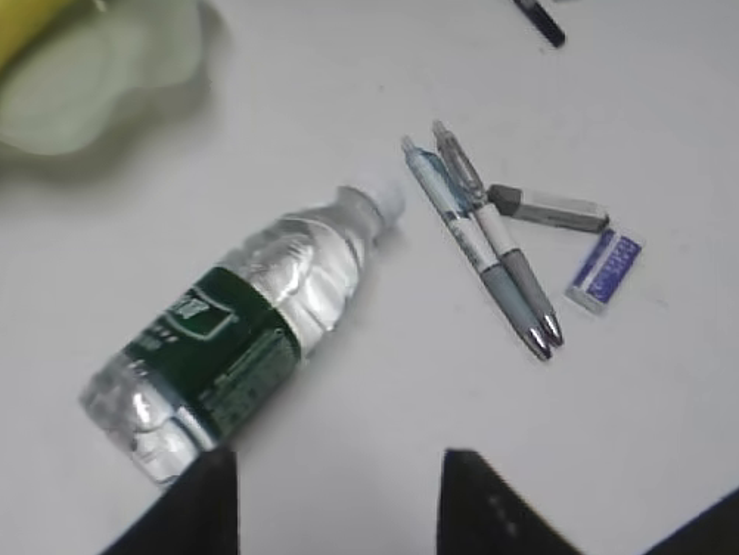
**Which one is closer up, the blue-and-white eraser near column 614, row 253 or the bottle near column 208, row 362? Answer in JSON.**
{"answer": "bottle"}

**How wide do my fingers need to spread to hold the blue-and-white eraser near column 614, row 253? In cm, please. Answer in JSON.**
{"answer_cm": 2.1}

